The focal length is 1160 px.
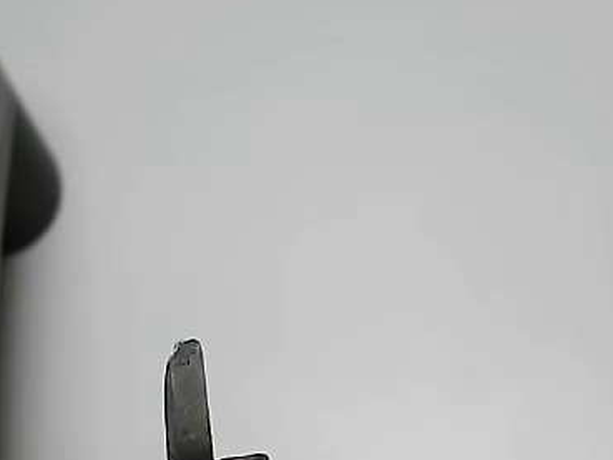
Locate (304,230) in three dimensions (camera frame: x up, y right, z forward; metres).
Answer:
(0.000, 0.000, 0.313)

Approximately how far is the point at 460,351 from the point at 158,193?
0.10m

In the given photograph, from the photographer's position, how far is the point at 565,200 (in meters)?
0.31

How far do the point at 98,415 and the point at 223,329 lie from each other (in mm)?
41

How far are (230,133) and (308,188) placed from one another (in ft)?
0.10

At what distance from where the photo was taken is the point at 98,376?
301 millimetres

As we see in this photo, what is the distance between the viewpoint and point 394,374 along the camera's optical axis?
29.1cm

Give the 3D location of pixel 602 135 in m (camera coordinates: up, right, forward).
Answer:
(0.027, 0.082, 0.313)

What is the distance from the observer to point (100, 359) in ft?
0.99

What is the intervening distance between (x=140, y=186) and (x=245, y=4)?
69mm

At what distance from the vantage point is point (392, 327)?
297 mm

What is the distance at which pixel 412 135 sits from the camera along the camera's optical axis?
0.32m

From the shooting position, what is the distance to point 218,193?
1.056 feet

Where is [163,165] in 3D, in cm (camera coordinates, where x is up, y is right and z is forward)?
(1.9, -4.1, 32.9)

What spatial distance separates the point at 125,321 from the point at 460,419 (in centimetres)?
9.4

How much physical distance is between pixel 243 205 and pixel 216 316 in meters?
0.03

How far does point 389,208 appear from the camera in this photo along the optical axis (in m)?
0.31

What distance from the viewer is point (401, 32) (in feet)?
1.11
